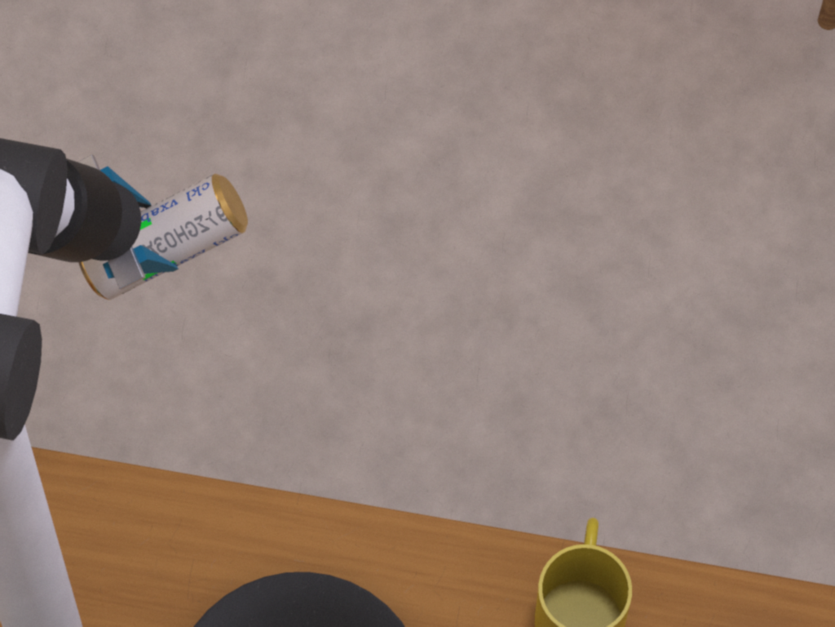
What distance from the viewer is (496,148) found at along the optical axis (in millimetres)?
3267

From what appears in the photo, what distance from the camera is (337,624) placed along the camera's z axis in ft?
7.12

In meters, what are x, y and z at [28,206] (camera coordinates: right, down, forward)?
(-0.262, -0.072, 1.678)

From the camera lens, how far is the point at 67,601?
178.7 cm

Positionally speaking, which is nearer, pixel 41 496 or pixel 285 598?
pixel 41 496

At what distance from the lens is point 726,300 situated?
318.0 cm

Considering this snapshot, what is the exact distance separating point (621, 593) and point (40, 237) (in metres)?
0.68

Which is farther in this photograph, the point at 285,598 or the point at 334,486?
the point at 334,486

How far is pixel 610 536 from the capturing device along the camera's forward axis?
120.53 inches

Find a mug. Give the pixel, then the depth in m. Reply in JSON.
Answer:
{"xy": [584, 587], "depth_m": 2.186}

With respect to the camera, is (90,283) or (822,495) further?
(822,495)

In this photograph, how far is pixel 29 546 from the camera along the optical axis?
166.9 cm

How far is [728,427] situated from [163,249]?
1.27m

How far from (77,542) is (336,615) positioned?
0.24 meters

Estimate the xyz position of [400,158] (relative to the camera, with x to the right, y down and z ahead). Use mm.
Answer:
(-22, -202, 3262)

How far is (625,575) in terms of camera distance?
6.855 ft

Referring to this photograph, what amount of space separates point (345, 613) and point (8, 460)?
0.67 metres

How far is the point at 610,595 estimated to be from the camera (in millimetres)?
2183
